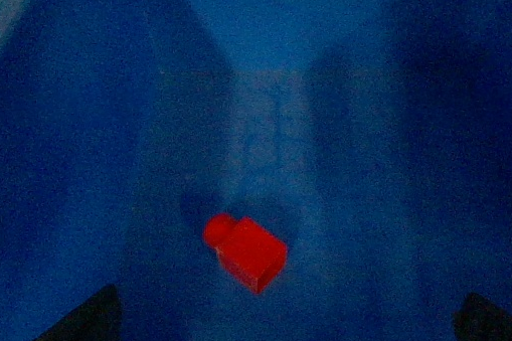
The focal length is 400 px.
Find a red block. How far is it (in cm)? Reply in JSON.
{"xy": [247, 249], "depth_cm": 26.7}
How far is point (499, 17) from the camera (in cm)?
35.0
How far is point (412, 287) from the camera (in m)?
0.289
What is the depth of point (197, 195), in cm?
33.3
